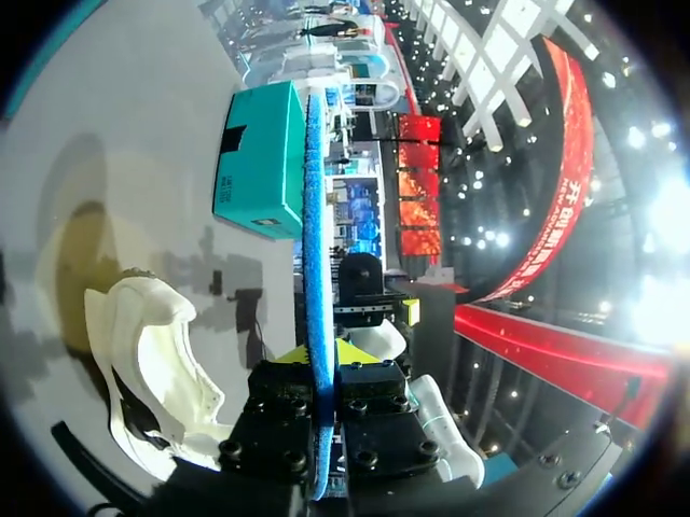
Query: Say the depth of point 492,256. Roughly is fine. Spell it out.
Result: Fifteen feet.
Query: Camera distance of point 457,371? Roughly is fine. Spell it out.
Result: Seventeen feet.
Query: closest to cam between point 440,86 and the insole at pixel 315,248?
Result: The insole at pixel 315,248.
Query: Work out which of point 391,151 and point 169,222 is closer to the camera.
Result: Point 169,222.
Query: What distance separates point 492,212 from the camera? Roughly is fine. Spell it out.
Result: Fifteen feet.
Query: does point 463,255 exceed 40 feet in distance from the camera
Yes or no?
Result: No.
